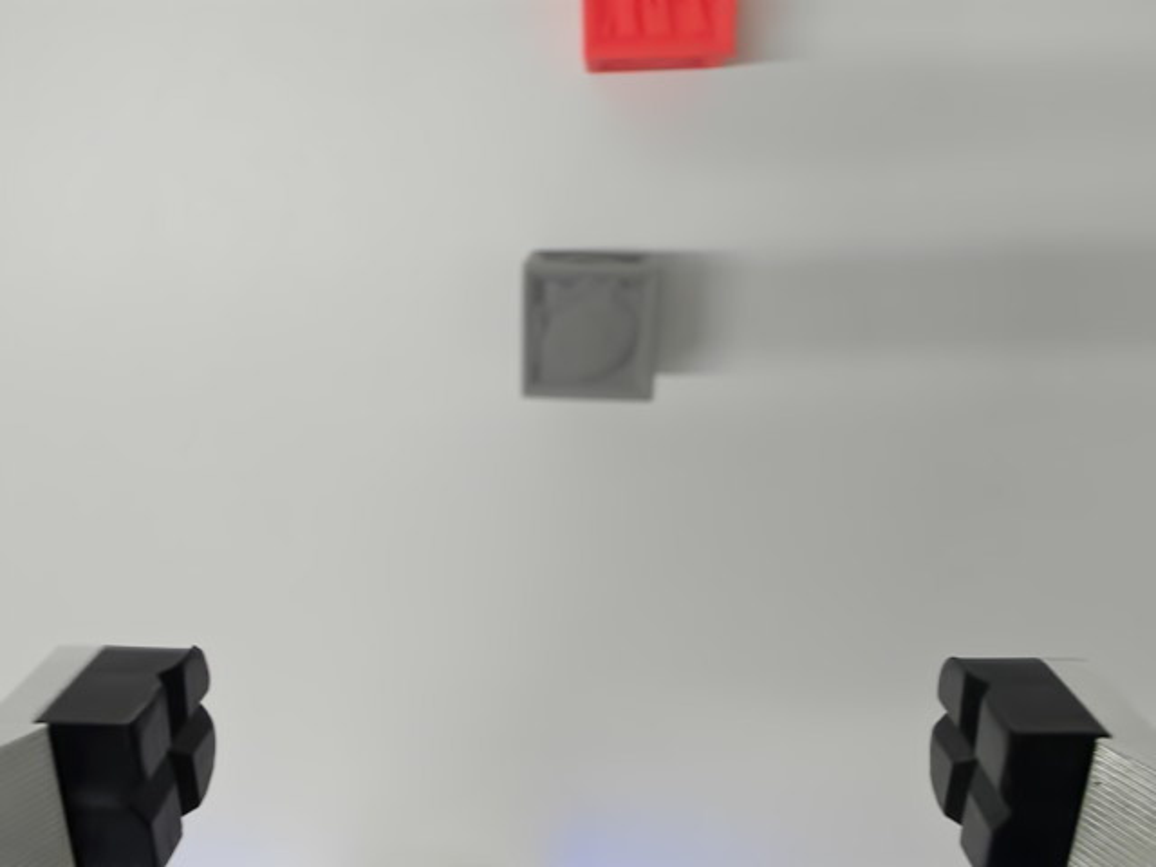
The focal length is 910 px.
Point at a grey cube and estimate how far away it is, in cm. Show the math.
Location: (591, 302)
Endpoints: (525, 322), (656, 327)
Size in pixels = sqrt((656 - 525)**2 + (327 - 322)**2) = 131 px
Actual size ~ 5.2 cm
Depth = focal length * actual size / size in pixels = 910 * 5.2 / 131 = 36.1 cm
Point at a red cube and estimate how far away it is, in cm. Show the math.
Location: (633, 35)
Endpoints: (586, 36), (734, 36)
Size in pixels = 734 - 586 = 148 px
Actual size ~ 5.5 cm
Depth = focal length * actual size / size in pixels = 910 * 5.5 / 148 = 33.8 cm
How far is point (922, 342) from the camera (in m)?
0.41
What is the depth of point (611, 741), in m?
0.47
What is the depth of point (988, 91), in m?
0.38
